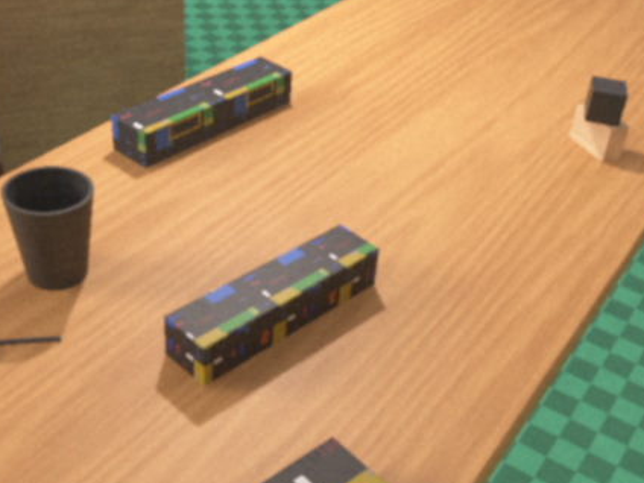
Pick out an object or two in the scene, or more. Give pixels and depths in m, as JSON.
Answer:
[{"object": "cube", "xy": [605, 101], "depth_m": 0.926}, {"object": "hex key", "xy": [15, 342], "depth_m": 0.677}]

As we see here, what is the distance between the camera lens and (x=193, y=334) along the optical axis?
2.116 feet

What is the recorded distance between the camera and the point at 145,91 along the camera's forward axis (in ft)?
6.671

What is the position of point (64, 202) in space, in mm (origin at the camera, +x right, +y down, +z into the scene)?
(-199, -30, 739)

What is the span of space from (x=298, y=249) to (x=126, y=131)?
0.238 m

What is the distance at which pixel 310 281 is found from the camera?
0.701 metres

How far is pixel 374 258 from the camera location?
74.4 cm

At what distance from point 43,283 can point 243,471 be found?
23.4 cm

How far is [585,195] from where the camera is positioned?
90.1 cm

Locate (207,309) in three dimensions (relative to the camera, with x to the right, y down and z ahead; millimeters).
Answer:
(-81, 48, 668)

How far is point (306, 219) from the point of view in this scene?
83.1 cm

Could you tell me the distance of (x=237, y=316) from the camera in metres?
0.663

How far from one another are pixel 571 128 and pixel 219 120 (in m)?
0.372

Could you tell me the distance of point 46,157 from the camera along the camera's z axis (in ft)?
2.885
